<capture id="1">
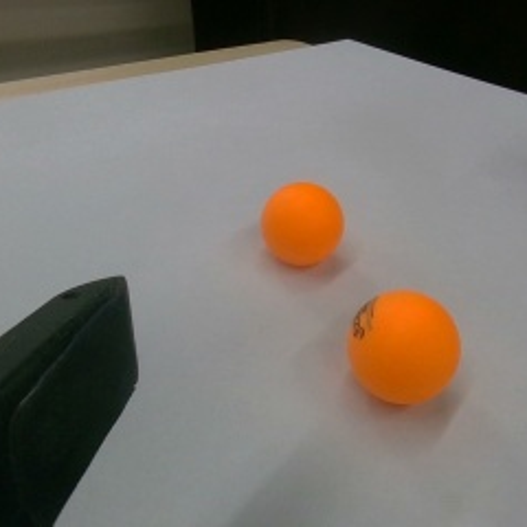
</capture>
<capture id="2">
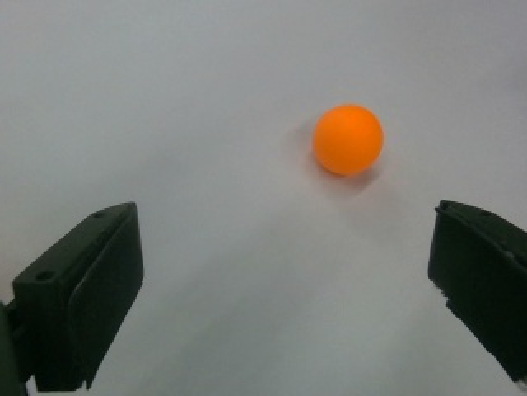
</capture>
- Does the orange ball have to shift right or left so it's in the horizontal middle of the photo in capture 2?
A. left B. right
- A.
